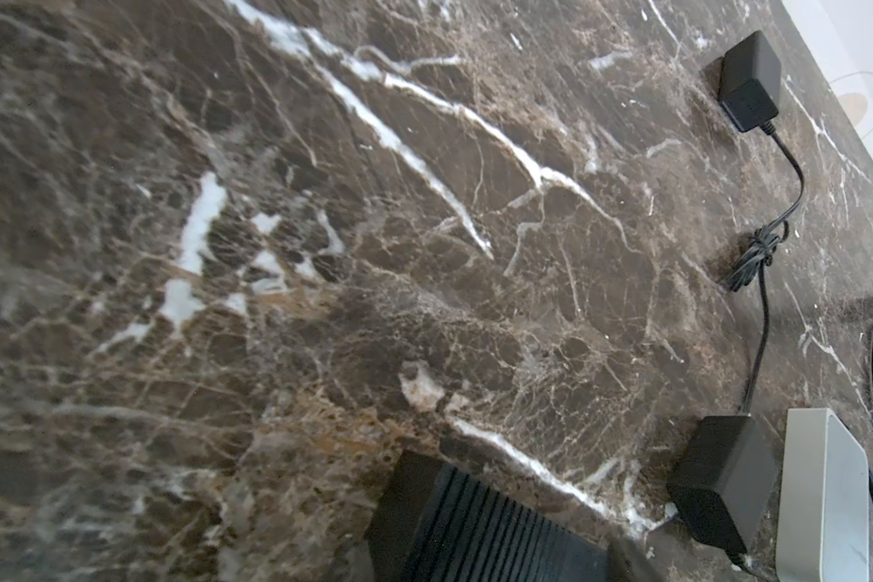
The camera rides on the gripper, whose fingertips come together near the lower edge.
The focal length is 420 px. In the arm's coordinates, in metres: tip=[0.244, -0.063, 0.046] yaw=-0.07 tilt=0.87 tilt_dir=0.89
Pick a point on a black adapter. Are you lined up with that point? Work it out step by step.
Black adapter: pixel (749, 76)
Where the gripper would land if lowered straight down: (453, 554)
Gap right in the image ≈ 0.219 m
Gap up in the image ≈ 0.239 m
Image right, in the arm's axes = (cos(yaw), sin(yaw)) = (cos(-0.07), sin(-0.07)) = (0.998, -0.070)
Image up, in the arm's axes = (-sin(yaw), cos(yaw)) = (0.070, 0.998)
Move = gap right × image right + gap up × image up = 0.219 × (0.998, -0.070) + 0.239 × (0.070, 0.998) = (0.235, 0.223) m
New position = tip + move = (0.244, -0.063) + (0.235, 0.223) = (0.479, 0.160) m
Distance to move = √(0.235² + 0.223²) = 0.324 m
Lined up (within 0.02 m)? 0.324 ≥ 0.02, so no
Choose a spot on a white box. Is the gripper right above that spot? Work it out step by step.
White box: pixel (823, 555)
Where the gripper would land if lowered straight down: (453, 554)
Gap right in the image ≈ 0.237 m
Gap up in the image ≈ -0.037 m
Image right, in the arm's axes = (cos(yaw), sin(yaw)) = (cos(-0.07), sin(-0.07)) = (0.998, -0.070)
Image up, in the arm's axes = (-sin(yaw), cos(yaw)) = (0.070, 0.998)
Move = gap right × image right + gap up × image up = 0.237 × (0.998, -0.070) + (-0.037) × (0.070, 0.998) = (0.234, -0.054) m
New position = tip + move = (0.244, -0.063) + (0.234, -0.054) = (0.478, -0.117) m
Distance to move = √(0.234² + (-0.054)²) = 0.240 m
Lined up (within 0.02 m)? 0.240 ≥ 0.02, so no
